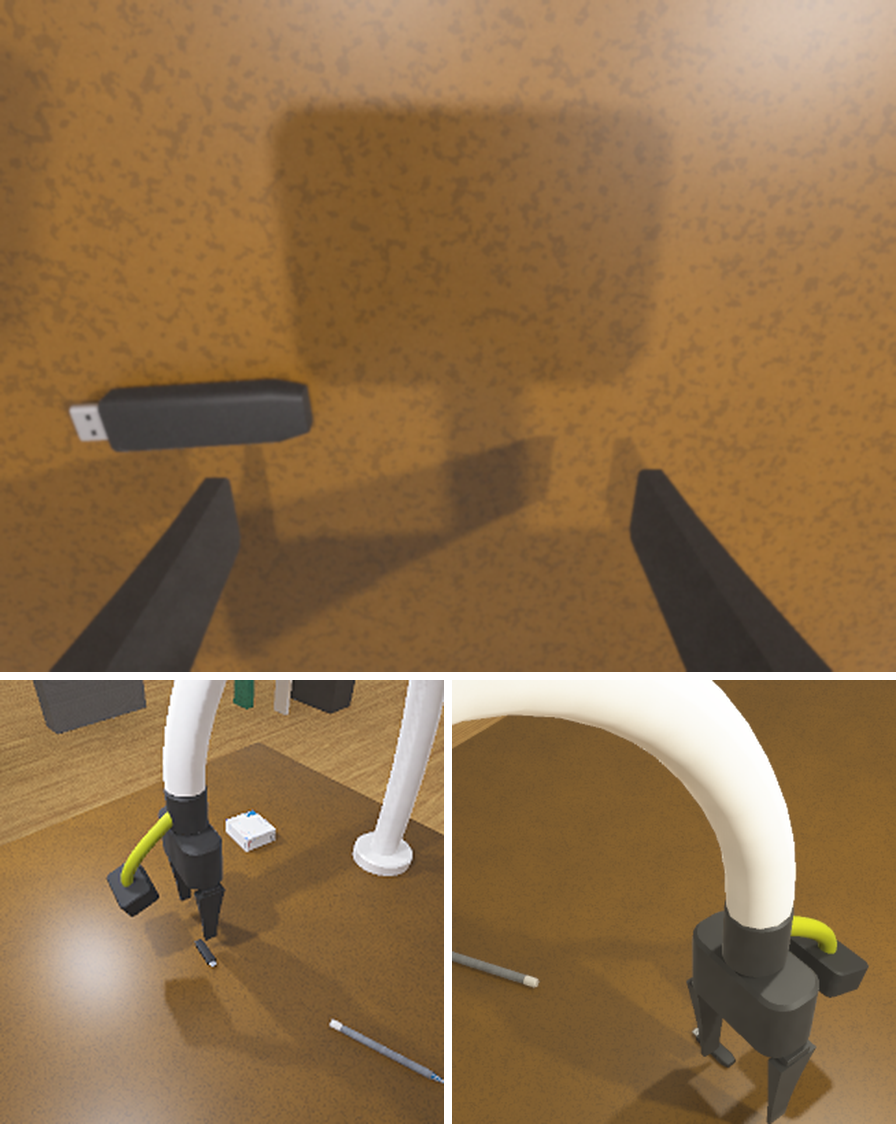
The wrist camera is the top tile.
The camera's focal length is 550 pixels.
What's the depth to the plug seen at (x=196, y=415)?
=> Its depth is about 4.2 in.
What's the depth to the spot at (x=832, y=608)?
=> Its depth is about 5.9 in.
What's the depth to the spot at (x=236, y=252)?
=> Its depth is about 4.0 in.
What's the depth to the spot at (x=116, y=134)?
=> Its depth is about 3.6 in.
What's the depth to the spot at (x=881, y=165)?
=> Its depth is about 4.0 in.
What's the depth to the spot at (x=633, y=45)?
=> Its depth is about 3.6 in.
